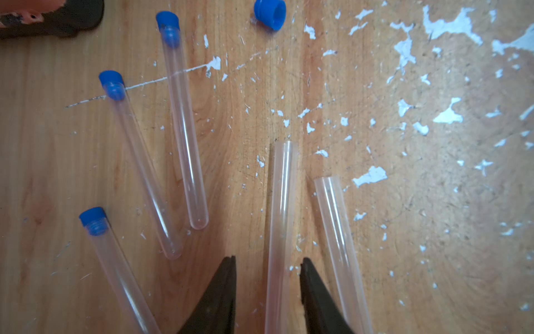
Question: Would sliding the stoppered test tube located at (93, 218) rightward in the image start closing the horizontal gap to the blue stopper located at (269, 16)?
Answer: yes

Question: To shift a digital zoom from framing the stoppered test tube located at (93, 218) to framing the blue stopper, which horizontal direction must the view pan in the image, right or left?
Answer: right

